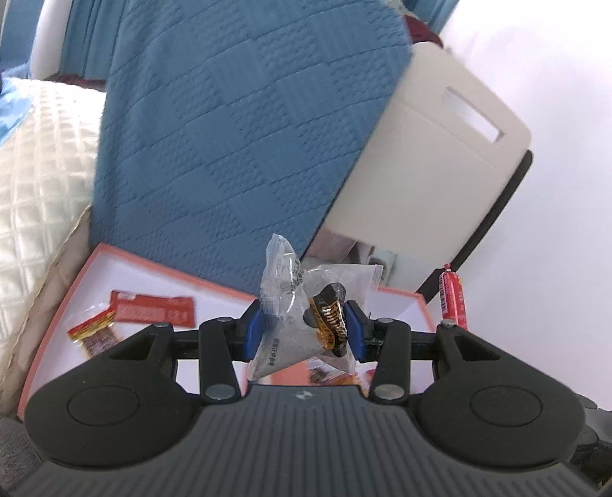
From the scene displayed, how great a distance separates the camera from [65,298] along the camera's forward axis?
0.334 meters

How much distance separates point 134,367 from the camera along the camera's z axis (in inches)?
2.45

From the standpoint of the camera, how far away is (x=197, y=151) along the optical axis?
1.143ft

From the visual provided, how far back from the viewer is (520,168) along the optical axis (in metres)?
0.411

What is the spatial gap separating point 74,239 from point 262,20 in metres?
0.408

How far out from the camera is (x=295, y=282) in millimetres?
142

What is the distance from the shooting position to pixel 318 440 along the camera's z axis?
4.6 centimetres

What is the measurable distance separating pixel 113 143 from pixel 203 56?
177mm

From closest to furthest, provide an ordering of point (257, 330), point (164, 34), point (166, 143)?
point (257, 330), point (164, 34), point (166, 143)

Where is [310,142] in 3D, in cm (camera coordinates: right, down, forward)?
(0.8, -12.7, 34.4)

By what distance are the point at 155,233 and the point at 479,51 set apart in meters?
1.286

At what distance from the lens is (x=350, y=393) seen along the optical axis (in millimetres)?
60

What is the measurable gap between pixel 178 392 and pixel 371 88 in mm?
343

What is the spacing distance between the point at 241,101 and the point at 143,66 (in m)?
0.138

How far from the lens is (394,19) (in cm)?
24.5

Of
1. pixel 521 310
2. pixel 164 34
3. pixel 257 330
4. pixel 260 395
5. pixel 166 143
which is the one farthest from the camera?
pixel 521 310

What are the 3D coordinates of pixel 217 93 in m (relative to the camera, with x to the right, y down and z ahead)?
(-0.104, -0.180, 0.301)

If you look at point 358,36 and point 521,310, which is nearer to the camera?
point 358,36

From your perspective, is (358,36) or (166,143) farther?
(166,143)

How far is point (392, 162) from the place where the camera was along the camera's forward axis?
38.5 cm

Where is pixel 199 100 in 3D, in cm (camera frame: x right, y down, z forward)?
(-12.6, -17.4, 30.2)

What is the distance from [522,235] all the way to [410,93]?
0.476m

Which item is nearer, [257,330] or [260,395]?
[260,395]
